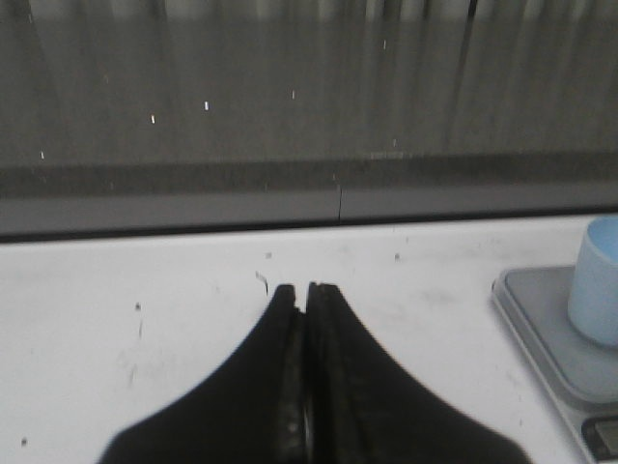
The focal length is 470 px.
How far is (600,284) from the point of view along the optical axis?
357mm

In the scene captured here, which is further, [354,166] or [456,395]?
[354,166]

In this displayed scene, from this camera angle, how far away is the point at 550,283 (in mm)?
443

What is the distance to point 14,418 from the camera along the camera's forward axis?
36.4cm

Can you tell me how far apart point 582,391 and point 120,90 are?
2.154 ft

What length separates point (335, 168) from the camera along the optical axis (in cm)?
53.5

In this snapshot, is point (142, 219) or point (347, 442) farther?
point (142, 219)

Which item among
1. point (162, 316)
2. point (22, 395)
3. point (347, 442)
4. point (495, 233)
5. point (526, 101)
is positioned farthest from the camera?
point (526, 101)

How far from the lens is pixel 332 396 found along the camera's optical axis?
7.2 cm

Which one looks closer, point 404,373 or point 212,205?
point 404,373

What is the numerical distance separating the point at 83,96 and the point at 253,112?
24.5 cm

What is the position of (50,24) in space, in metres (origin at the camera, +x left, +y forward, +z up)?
(0.538, 0.992, 0.386)

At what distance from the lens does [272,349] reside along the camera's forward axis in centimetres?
8.2

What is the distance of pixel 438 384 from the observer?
395 mm

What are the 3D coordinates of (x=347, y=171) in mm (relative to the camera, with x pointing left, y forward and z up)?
(-43, 539, 44)

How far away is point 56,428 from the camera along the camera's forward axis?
358 millimetres

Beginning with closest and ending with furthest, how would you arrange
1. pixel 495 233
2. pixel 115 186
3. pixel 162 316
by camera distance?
pixel 162 316, pixel 115 186, pixel 495 233

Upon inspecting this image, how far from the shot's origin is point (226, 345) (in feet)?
1.40

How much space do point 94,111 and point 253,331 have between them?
24.14 inches

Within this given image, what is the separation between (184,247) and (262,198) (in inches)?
4.12

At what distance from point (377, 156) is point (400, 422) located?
1.589ft

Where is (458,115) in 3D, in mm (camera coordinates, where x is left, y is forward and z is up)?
(-197, 632, 126)

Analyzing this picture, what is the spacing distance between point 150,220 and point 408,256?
0.988 feet
